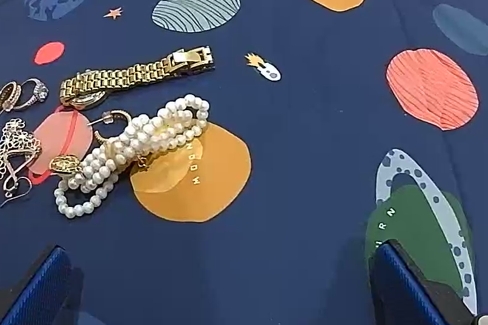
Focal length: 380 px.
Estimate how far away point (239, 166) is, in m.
0.141
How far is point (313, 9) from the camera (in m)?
0.188
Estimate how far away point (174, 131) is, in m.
0.146
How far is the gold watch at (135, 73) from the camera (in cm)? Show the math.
Real span ≈ 7.5 cm
Opposite edges: (59, 98), (210, 50)
Span in the image = √((210 - 59)² + (98 - 50)²) = 158 px
Distance = focal length · real span / span in the image = 380 · 7.5 / 158 = 18.0 cm
